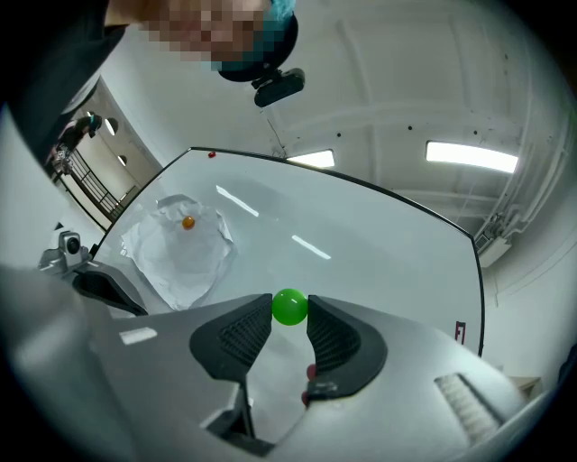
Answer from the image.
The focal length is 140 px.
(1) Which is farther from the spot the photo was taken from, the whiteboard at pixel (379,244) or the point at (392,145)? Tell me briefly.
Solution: The point at (392,145) is farther.
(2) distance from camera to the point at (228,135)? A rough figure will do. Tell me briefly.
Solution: Roughly 181 cm from the viewpoint.
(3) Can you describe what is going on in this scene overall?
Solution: A gripper with black, ridged fingers is seen up close above a glossy white surface with a dark edge. Other things in view include a crumpled white sheet with a small orange item on it, and a person near the top whose features are pixelated. Bright lights shine from a white ceiling.
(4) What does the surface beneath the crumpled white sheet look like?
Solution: It is a smooth, shiny white surface with a thin dark border.
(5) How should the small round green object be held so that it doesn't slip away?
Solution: Gently but firmly, from both sides.
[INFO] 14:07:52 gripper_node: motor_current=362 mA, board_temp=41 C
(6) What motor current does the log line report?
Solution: The log line reports a motor current of 362 mA.
